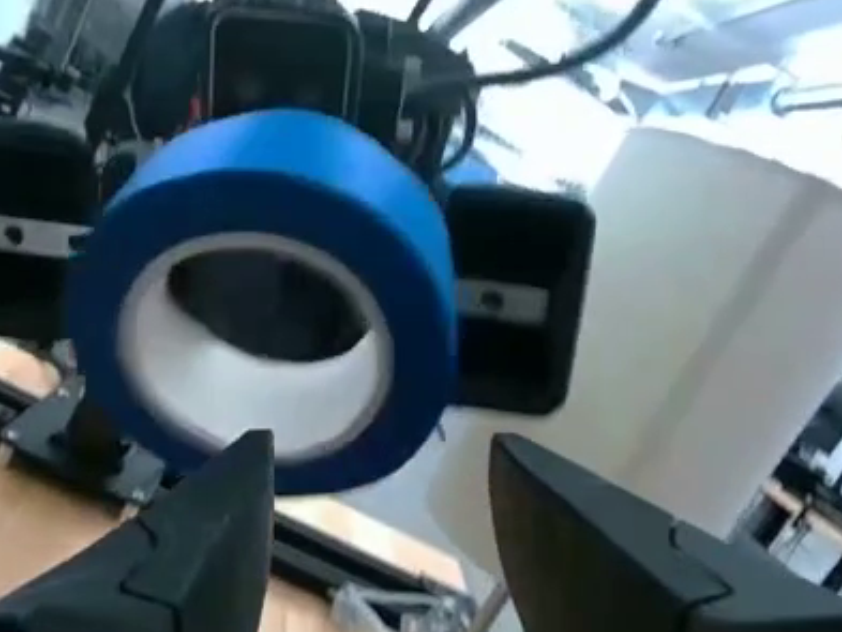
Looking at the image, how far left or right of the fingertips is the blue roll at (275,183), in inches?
0.7 in left
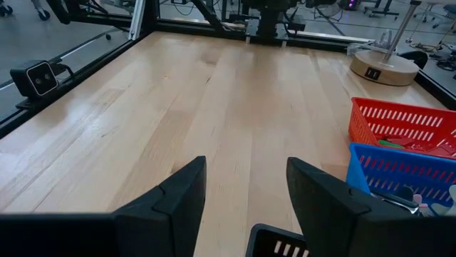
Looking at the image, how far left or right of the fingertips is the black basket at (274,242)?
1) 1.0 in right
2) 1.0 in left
1) 1.0 in right
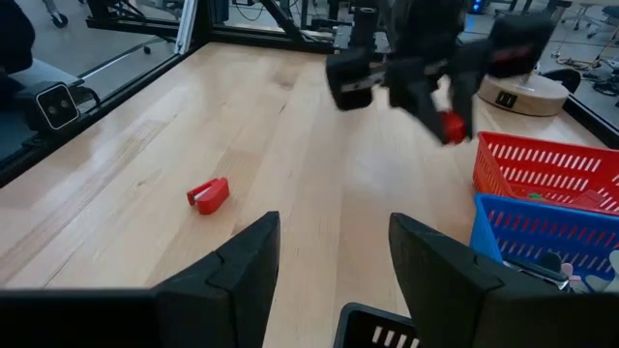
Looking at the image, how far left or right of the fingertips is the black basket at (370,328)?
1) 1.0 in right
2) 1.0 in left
1) 1.0 in right
